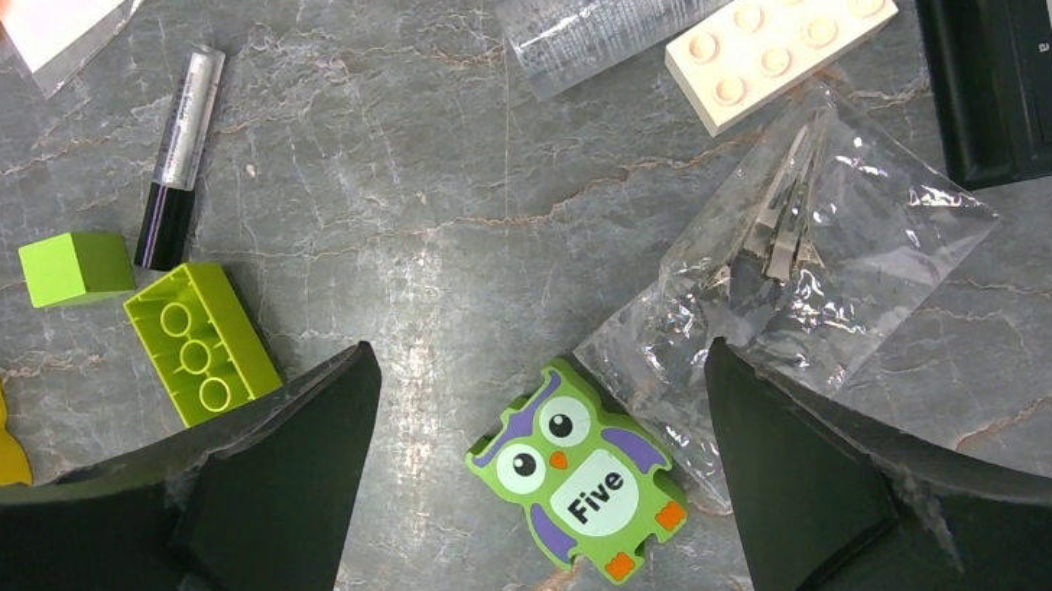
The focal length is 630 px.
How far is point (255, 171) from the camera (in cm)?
24.7
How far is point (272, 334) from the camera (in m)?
0.249
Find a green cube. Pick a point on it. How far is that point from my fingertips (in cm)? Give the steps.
Where the fingertips would meet: at (540, 357), depth ≈ 15.0 cm
Green cube: at (75, 263), depth ≈ 23.5 cm
Ahead = object depth − fingertip depth = 23.5 − 15.0 = 8.5 cm
Right of the fingertips ≈ -17.8 cm
Down from the fingertips ≈ -2.6 cm
Distance = √(ahead² + right² + down²) = √(8.5² + (-17.8)² + (-2.6)²) = 19.9 cm
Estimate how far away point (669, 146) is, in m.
0.220
